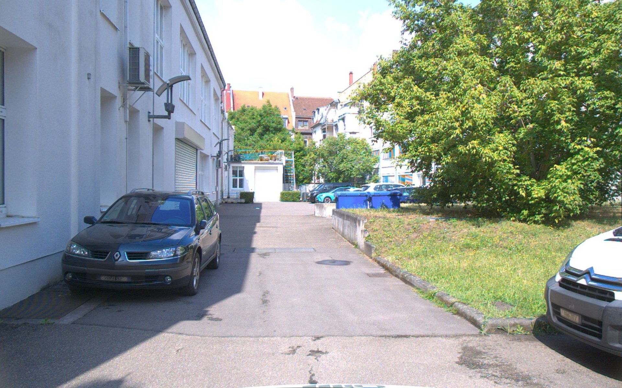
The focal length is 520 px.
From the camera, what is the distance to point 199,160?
25.8m

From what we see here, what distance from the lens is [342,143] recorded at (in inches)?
2486

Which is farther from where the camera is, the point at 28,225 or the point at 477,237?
the point at 477,237

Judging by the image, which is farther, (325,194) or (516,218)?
(325,194)

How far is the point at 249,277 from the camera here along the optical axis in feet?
31.5

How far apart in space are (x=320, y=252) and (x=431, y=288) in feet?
19.2

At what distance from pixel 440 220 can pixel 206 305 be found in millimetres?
8371

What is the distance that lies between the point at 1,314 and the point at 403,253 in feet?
26.3

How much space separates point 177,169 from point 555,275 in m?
15.9

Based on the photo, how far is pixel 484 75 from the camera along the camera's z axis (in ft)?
51.0

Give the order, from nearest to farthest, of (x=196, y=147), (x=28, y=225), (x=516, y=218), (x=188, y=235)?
1. (x=28, y=225)
2. (x=188, y=235)
3. (x=516, y=218)
4. (x=196, y=147)

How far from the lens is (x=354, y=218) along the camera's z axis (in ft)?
48.5

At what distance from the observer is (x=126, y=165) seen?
38.7 ft

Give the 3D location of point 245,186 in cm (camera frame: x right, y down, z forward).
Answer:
(-756, -49, 5574)

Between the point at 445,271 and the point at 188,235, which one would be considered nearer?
the point at 188,235

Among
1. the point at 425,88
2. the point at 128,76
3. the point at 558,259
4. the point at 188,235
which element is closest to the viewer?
the point at 558,259

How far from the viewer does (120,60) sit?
11119 mm

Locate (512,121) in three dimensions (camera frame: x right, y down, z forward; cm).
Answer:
(483, -163, 1290)

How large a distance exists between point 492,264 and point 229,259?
5.71 meters

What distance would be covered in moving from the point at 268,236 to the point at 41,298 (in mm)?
10243

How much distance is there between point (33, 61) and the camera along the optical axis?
776 centimetres

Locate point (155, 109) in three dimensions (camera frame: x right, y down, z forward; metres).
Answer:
(-4.51, -2.17, 14.67)

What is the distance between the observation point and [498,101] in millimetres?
12362
